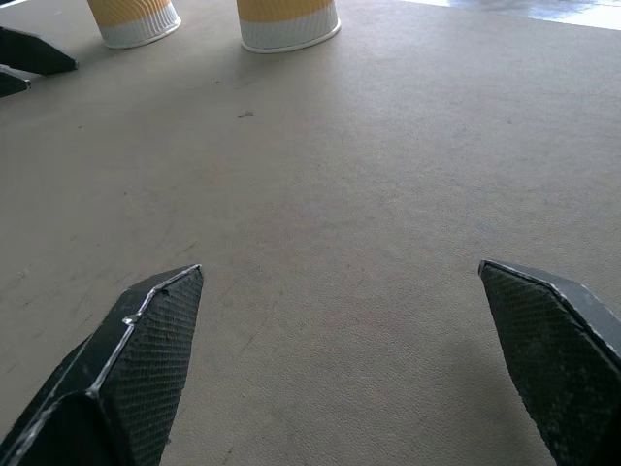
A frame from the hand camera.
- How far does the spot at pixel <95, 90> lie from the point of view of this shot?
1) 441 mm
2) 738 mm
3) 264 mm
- 3) 264 mm
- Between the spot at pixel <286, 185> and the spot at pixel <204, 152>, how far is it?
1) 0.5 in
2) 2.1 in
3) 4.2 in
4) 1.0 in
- 2) 2.1 in
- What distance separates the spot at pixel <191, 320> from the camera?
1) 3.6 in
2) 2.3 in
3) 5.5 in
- 1) 3.6 in
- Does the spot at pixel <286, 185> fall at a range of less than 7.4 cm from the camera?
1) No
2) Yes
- 1) No
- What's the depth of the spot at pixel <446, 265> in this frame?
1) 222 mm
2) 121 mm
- 2) 121 mm
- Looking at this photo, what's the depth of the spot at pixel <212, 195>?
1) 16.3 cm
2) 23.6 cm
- 1) 16.3 cm
